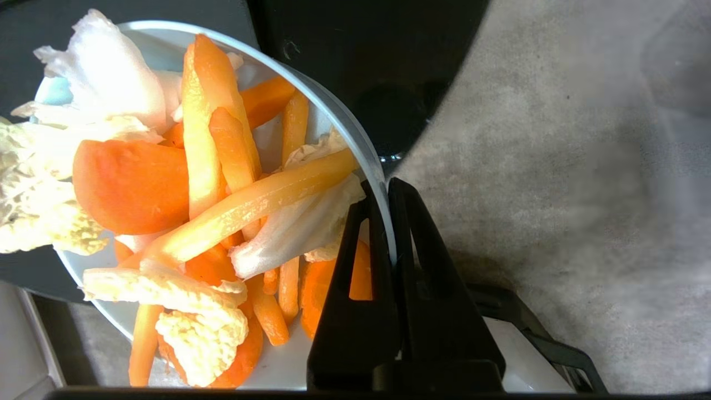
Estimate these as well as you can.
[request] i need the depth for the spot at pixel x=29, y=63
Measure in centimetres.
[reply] 37.0 centimetres
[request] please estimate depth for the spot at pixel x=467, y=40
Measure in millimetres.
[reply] 282 millimetres
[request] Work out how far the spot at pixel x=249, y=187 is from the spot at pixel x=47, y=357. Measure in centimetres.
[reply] 123.6 centimetres
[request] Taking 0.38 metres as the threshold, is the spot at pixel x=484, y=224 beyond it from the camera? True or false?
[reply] True
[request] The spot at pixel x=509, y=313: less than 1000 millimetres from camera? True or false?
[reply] True
